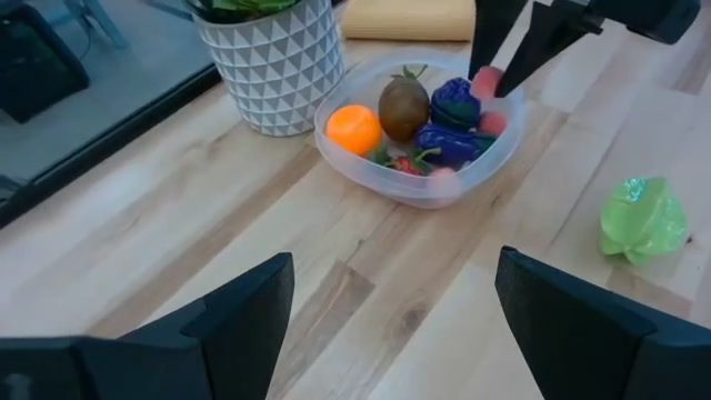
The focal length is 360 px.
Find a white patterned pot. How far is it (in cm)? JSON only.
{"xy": [274, 53], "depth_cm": 32.3}
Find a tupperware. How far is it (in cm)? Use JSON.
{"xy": [416, 190], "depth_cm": 27.5}
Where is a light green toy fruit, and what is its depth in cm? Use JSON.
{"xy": [642, 217], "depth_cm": 23.8}
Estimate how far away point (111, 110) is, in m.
2.115
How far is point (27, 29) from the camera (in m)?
2.056
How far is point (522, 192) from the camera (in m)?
0.310
